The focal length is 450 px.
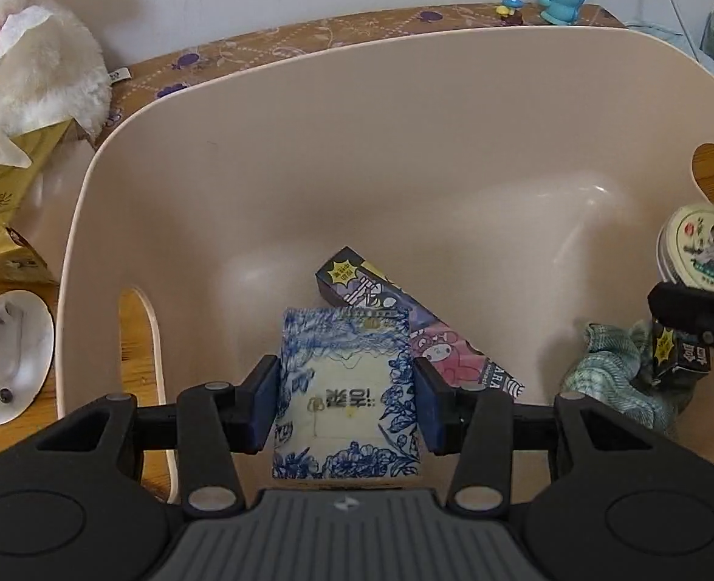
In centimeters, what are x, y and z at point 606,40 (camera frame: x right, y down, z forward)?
(13.2, -12.7, 18.4)

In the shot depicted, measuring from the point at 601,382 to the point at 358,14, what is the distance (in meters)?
0.41

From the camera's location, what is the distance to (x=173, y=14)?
0.35 meters

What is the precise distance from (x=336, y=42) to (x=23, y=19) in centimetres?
27.7

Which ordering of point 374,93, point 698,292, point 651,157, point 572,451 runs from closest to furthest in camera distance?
point 572,451, point 698,292, point 374,93, point 651,157

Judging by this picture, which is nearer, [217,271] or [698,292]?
[698,292]

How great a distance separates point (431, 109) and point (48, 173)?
0.760 feet

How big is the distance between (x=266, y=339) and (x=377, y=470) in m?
0.12

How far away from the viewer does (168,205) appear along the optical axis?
18.5cm

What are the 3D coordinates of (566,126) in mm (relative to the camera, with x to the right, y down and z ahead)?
(121, -92, 229)

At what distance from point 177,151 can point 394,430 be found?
137mm

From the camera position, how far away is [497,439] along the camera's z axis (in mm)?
80

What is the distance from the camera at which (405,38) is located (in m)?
0.17

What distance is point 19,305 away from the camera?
24.2 centimetres

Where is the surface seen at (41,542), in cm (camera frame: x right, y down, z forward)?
(-4.2, 3.6, 4.3)

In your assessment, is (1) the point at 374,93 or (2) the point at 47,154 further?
(2) the point at 47,154

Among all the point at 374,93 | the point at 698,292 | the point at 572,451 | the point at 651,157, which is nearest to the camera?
the point at 572,451

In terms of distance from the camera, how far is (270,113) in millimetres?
177

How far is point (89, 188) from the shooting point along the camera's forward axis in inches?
5.23

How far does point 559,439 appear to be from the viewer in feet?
0.27

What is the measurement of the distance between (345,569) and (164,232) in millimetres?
173

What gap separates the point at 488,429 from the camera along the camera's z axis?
0.277 feet

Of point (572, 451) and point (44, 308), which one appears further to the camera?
point (44, 308)
